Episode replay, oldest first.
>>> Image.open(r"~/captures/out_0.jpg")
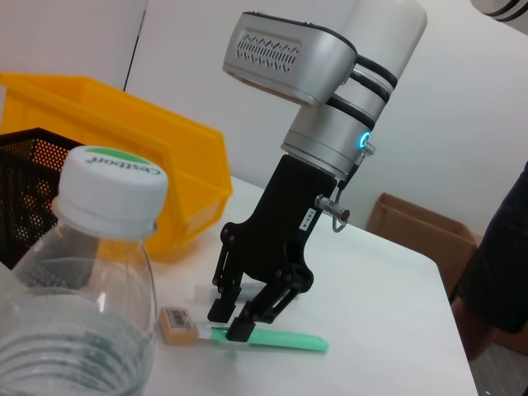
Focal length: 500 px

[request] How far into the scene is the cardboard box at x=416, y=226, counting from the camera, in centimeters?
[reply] 275.8 centimeters.
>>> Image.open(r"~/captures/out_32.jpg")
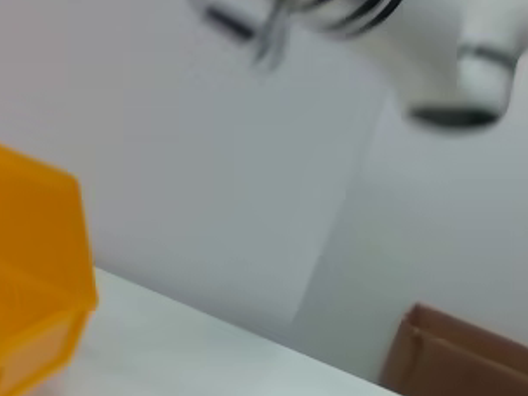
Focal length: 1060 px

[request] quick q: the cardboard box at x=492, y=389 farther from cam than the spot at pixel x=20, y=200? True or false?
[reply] True.
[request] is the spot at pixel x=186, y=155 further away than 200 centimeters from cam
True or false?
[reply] False.
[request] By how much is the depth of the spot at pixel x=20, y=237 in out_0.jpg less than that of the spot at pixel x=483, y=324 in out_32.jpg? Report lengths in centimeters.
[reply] 288.2 centimeters.
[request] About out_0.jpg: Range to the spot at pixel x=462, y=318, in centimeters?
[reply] 130.6 centimeters.
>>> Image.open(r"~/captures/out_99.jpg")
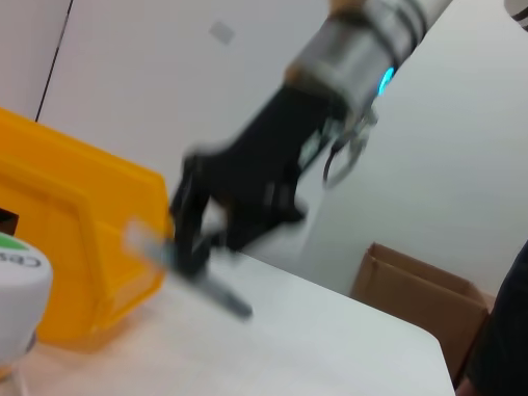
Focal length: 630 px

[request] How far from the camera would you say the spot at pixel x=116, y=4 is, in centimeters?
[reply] 84.0 centimeters.
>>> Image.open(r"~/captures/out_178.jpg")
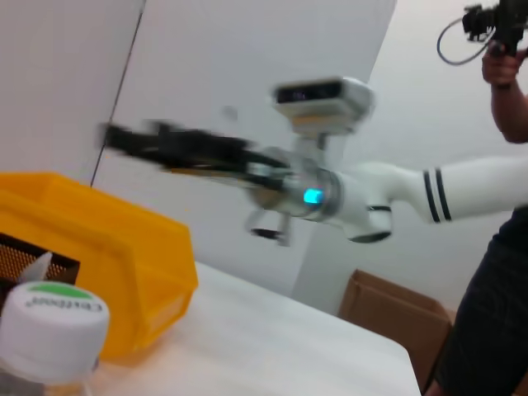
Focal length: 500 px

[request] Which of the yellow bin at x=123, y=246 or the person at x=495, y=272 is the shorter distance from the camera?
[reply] The yellow bin.
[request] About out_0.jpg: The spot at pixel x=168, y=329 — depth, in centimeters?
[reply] 37.5 centimeters.
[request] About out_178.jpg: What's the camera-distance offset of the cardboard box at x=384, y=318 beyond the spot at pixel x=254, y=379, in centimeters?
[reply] 222.1 centimeters.
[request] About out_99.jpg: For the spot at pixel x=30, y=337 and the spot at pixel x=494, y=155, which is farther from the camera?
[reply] The spot at pixel x=494, y=155.
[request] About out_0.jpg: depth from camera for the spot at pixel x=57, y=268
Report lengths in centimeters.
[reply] 15.1 centimeters.
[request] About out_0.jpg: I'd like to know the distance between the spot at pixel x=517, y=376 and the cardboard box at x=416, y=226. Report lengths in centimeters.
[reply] 87.8 centimeters.
